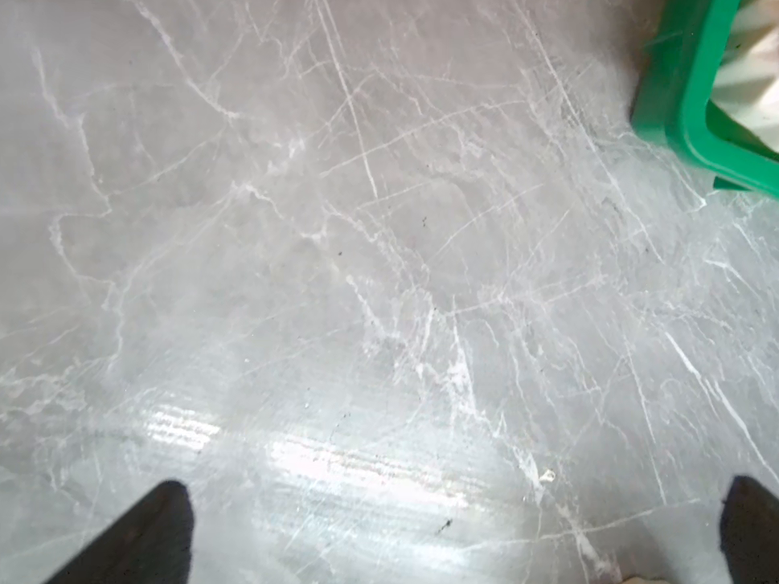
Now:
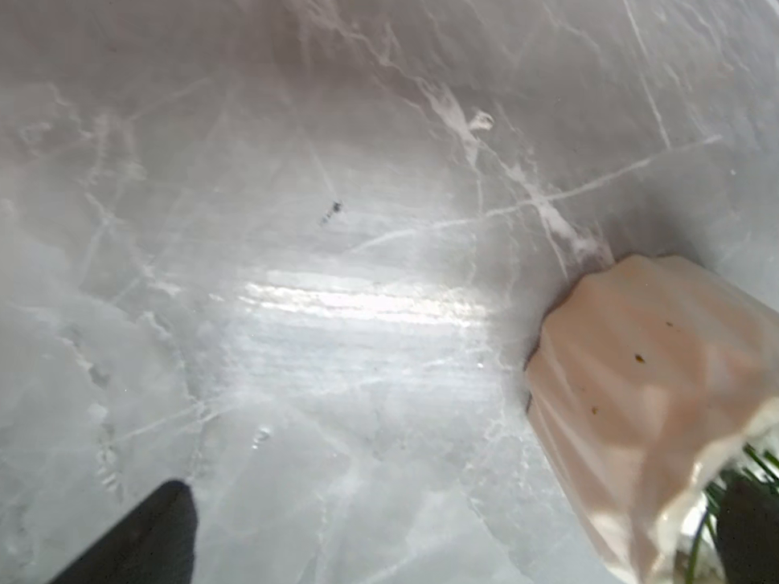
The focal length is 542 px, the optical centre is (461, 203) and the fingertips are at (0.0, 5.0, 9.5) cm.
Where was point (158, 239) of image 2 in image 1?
[336, 533]
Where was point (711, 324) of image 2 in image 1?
out of view
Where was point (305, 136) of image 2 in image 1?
[440, 476]
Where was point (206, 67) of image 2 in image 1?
[393, 430]
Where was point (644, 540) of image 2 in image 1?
out of view
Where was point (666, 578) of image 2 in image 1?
out of view
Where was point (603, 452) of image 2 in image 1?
out of view
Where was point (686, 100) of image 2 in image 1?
[679, 474]
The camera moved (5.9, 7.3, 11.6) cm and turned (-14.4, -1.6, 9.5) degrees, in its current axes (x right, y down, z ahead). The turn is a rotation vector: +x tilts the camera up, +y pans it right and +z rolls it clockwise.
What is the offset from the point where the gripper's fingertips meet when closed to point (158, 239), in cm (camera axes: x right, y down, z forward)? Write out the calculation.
Same point in image 1: (336, 533)
Lens distortion: small
With the camera's turn undone = (336, 533) rotated by (14.4, 1.6, -9.5) degrees = (404, 380)
Parallax in x = 404 - 158 = 246 px
Pixels from centre = 404 - 461 = -57 px
Depth = (focal length * move right - pixels from centre * move ahead) / parallax = (542 * 5.9 - (-57) * 11.6) / 246 = (3197.8 - (-661.2)) / 246 = 3859 / 246 = 15.7 cm
Right of the camera = (x - centre x) * depth / focal length = (158 - 461) * 15.7 / 542 = -8.8 cm
Down from the camera = (y - centre y) * depth / focal length = (239 - 203) * 15.7 / 542 = 1.0 cm
From the fingertips = (right, down, depth) - fingertips = (-8.8, 1.0, 15.7) - (0.0, 5.0, 9.5) = (-8.8, -4.0, 6.2) cm
Between the fingers? no
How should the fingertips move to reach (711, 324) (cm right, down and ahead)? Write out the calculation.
Same point in image 1: out of view, so can't triangulate
Depth ≈ 15.4 cm
Right of the camera = (x - centre x) * depth / focal length = (711 - 461) * 15.4 / 542 = 7.1 cm
Down from the camera = (y - centre y) * depth / focal length = (324 - 203) * 15.4 / 542 = 3.4 cm
From the fingertips = (right, down, depth) - fingertips = (7.1, 3.4, 15.4) - (0.0, 5.0, 9.5) = (7.1, -1.6, 5.9) cm
Between the fingers? no
